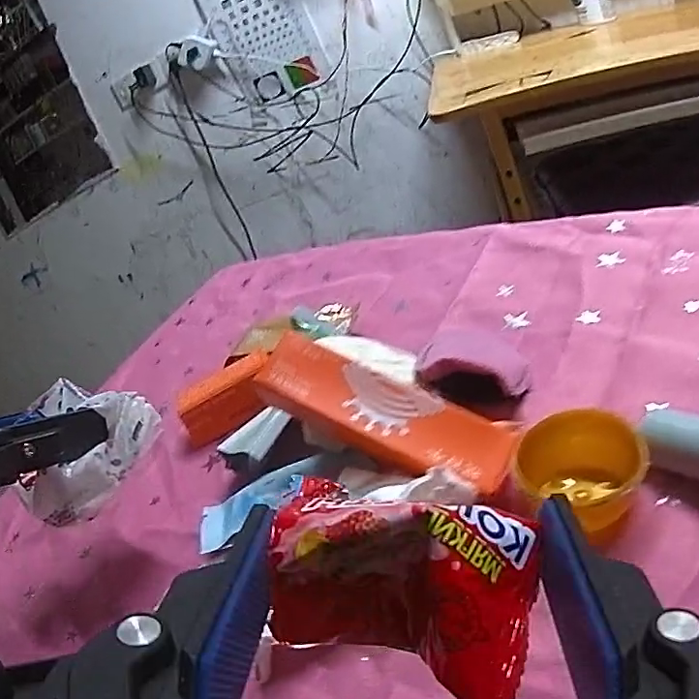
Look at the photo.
the long orange box at pixel (405,426) end-to-end length: 90mm
the long orange box at pixel (405,426) camera range: 195mm
the long orange box at pixel (405,426) grasp width: 26mm
farther of the yellow cup at pixel (588,457) and the red snack packet at pixel (432,579): the yellow cup
